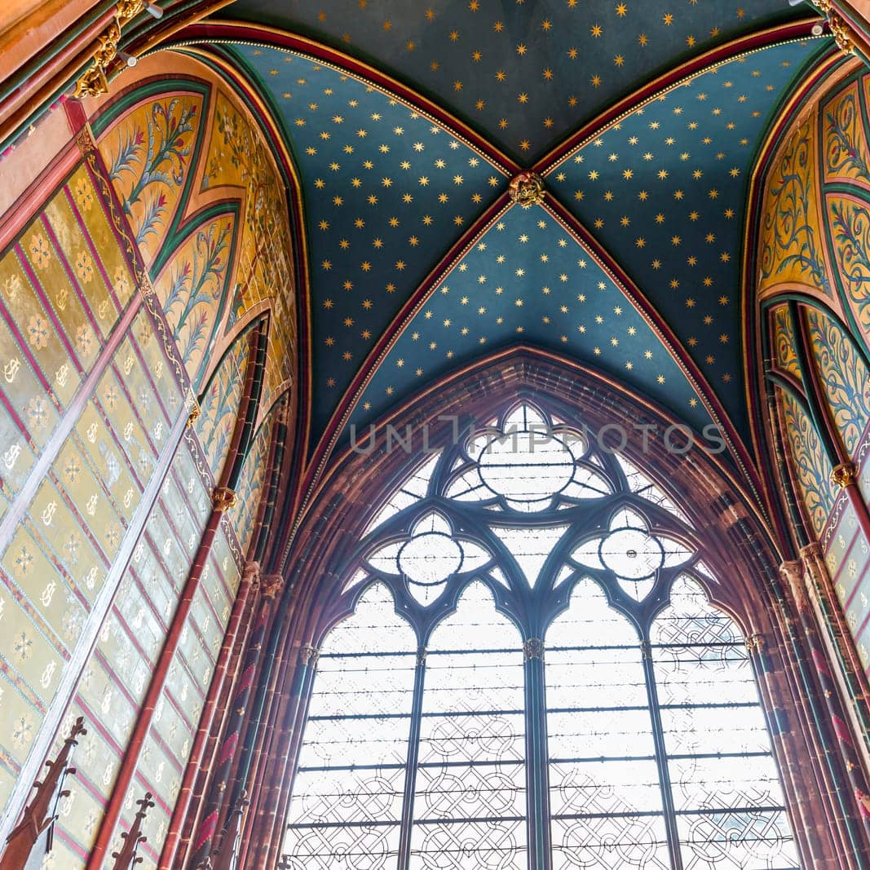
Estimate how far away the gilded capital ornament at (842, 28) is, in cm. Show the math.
Edges: (829, 9), (851, 53)
Real size ≈ 39.9 cm
Size in pixels = √((851 - 829)² + (53 - 9)²) = 49 px
Focal length ≈ 880 px
Depth = focal length × real size / size in pixels = 880 × 39.9 / 49 = 716.6 cm
